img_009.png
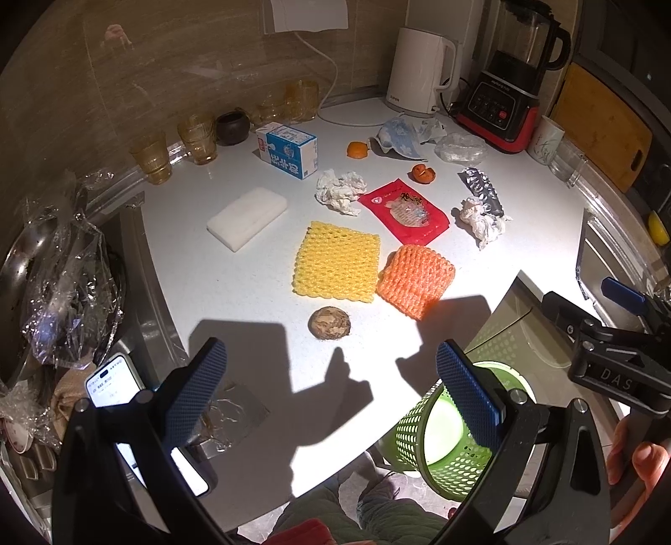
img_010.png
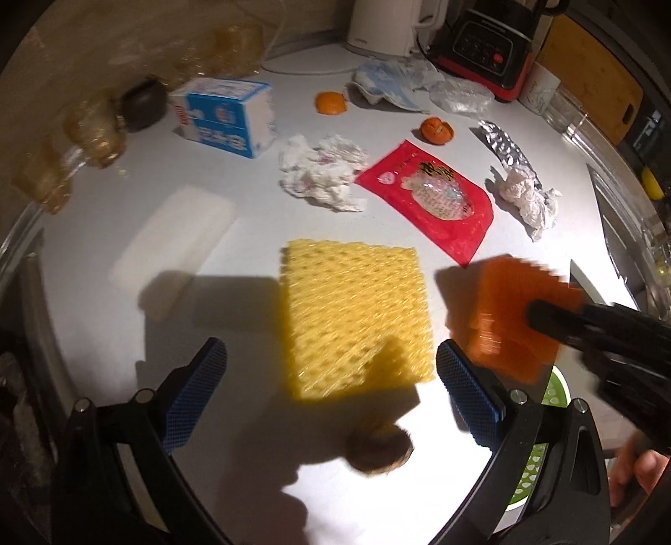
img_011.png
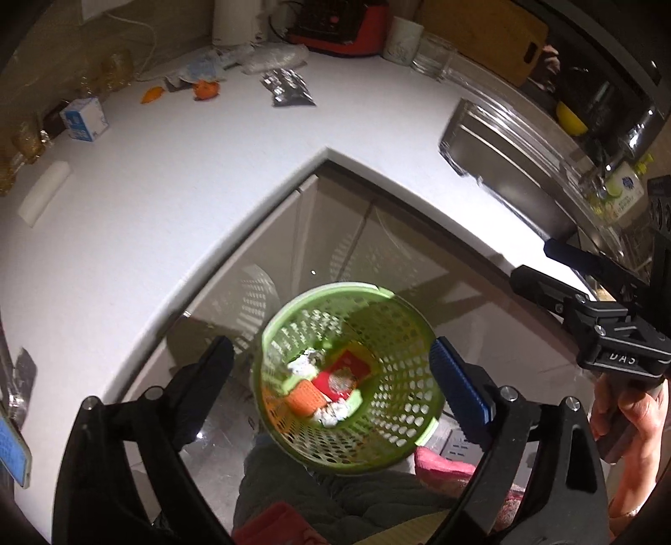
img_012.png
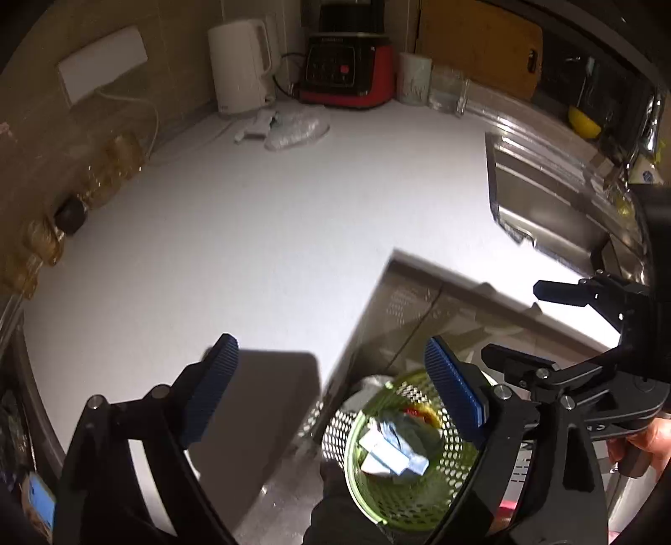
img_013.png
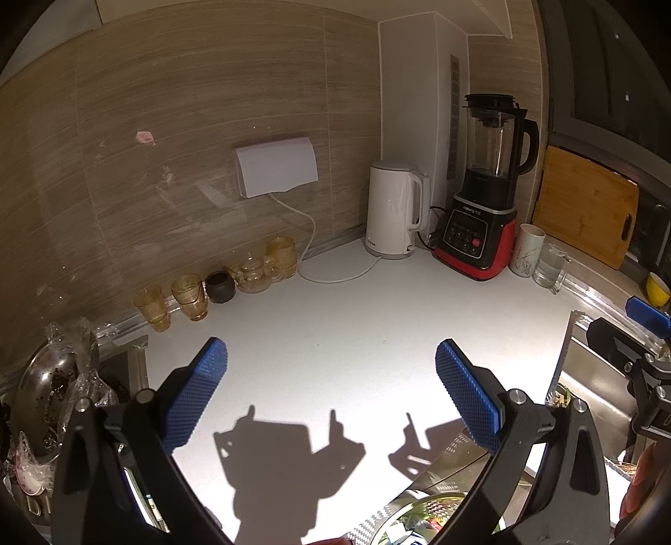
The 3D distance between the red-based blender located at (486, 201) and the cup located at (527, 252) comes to eight inches.
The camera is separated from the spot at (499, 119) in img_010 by thirteen inches.
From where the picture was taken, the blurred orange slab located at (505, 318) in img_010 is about five inches away.
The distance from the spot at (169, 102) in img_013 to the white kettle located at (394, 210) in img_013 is twenty-three inches.
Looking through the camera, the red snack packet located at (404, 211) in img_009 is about fourteen inches away.
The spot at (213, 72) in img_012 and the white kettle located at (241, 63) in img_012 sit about three inches from each other.
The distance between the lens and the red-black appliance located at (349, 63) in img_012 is sixteen inches.
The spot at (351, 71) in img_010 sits thirteen inches from the camera.
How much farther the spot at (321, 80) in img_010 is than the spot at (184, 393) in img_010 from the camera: nine inches.
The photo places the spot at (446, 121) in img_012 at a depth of nineteen inches.
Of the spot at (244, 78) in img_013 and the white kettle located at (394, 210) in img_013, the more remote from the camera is the white kettle located at (394, 210) in img_013.
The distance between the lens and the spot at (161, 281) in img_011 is seven inches.
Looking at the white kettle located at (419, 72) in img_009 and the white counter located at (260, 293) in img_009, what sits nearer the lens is the white counter.
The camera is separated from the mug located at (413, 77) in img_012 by eighteen inches.
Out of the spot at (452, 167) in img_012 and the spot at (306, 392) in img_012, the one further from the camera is the spot at (452, 167) in img_012.
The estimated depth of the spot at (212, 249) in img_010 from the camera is seven inches.
